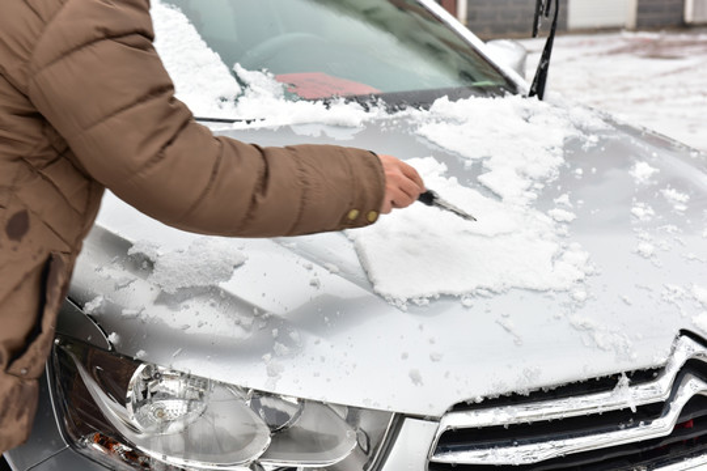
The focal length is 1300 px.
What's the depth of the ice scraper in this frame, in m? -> Its depth is about 2.14m.
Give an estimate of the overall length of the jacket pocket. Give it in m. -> I'd put the jacket pocket at 0.17m.
